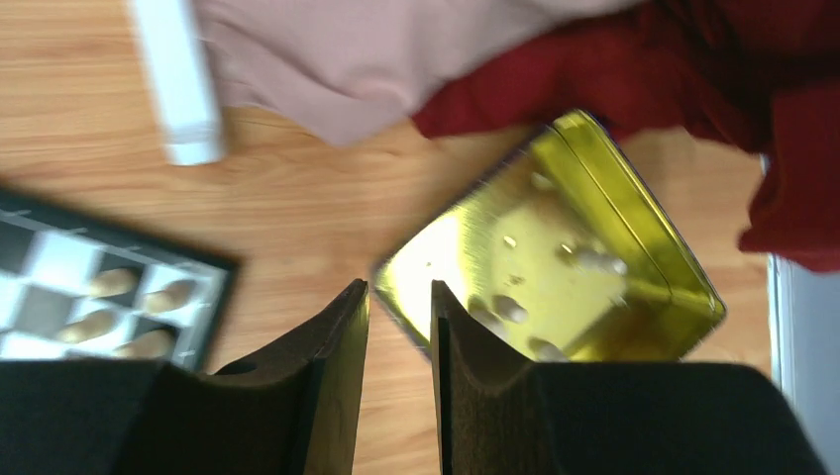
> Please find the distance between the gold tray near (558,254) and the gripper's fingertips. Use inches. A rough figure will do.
8 inches
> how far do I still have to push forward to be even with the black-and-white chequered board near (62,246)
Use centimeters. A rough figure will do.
7 centimeters
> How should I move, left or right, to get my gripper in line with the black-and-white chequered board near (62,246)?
Left
